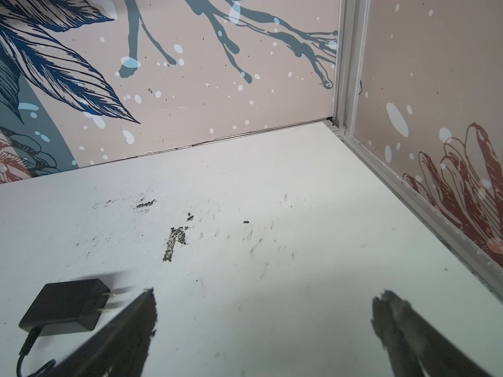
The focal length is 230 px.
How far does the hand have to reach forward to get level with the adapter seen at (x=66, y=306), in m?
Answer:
The forward offset of the adapter seen at (x=66, y=306) from the gripper's fingertips along the approach axis is 0.065 meters.
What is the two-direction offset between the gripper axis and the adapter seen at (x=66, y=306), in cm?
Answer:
The in-plane displacement from the gripper axis to the adapter seen at (x=66, y=306) amounts to 17.2 centimeters left and 9.6 centimeters down.
